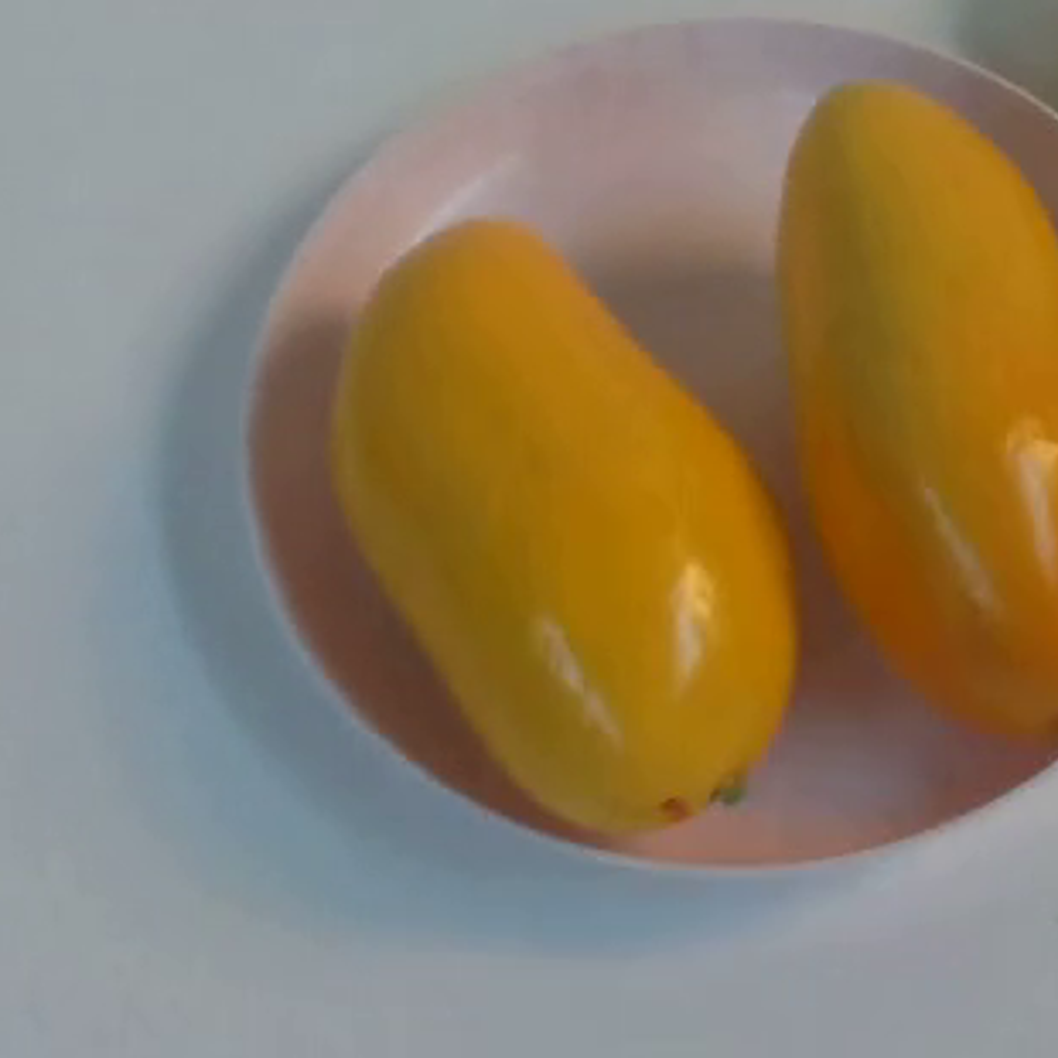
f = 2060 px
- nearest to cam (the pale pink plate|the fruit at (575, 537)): The fruit
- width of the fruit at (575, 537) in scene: 6.1 cm
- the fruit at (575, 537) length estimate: 11.0 cm
